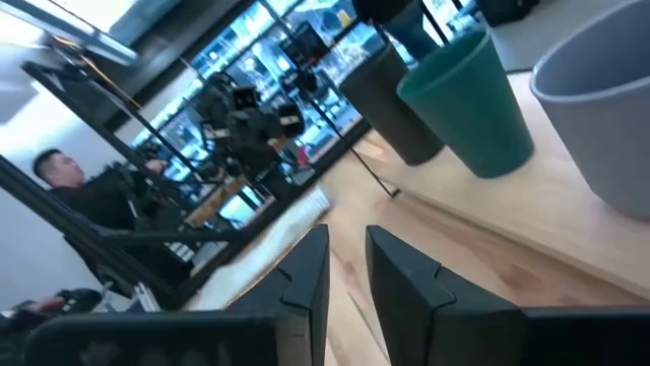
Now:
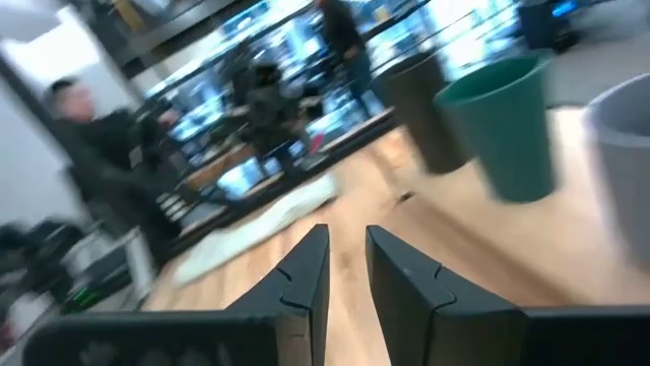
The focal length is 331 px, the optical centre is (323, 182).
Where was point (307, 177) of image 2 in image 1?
[299, 193]
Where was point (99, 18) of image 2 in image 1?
[72, 81]
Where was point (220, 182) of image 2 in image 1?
[221, 215]
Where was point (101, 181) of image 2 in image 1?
[99, 241]
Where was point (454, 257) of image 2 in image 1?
[451, 242]
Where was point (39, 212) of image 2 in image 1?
[50, 288]
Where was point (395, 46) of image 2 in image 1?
[363, 46]
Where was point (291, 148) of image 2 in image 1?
[281, 166]
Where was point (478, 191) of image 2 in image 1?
[457, 174]
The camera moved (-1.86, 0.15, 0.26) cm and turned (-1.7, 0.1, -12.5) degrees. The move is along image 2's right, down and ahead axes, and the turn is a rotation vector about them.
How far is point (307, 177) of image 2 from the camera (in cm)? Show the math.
Match in image 1: (299, 193)
Lens distortion: small
With the camera's turn undone = (299, 193) rotated by (1.7, -0.1, 12.5) degrees = (298, 178)
Disparity in x = 298 - 307 = -9 px, too small to triangulate
Depth by eye ≈ 76.7 cm
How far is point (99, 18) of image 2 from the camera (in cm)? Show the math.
Match in image 1: (72, 81)
Lens distortion: small
With the camera's turn undone = (72, 81) rotated by (1.7, -0.1, 12.5) degrees = (97, 17)
Disparity in x = 97 - 99 = -2 px, too small to triangulate
Depth by eye ≈ 281.7 cm
